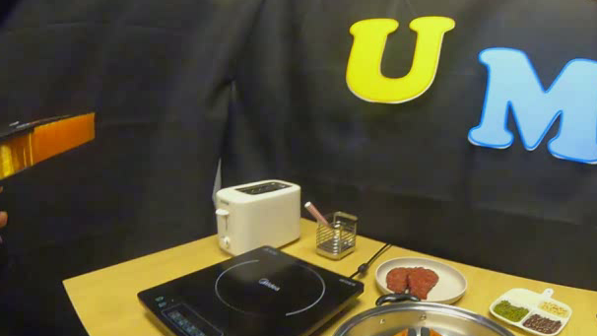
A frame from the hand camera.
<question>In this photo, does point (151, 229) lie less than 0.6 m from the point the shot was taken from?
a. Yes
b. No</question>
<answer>b.</answer>
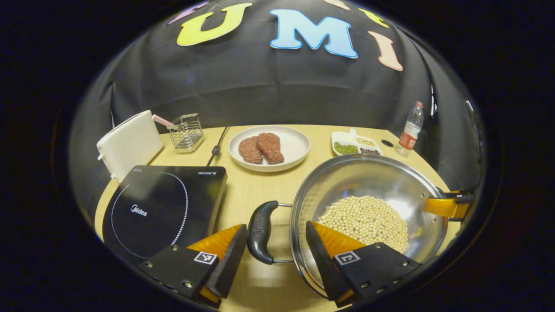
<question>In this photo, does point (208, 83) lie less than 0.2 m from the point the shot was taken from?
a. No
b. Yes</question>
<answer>a.</answer>
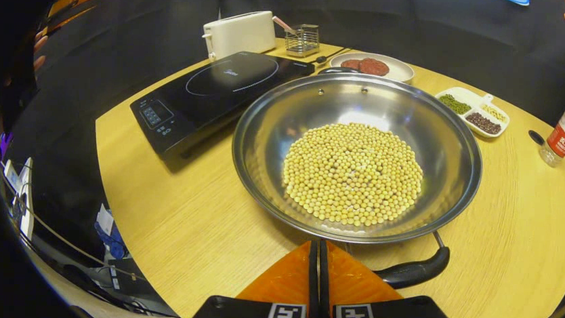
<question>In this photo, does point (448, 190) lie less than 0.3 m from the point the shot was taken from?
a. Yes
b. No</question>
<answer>a.</answer>
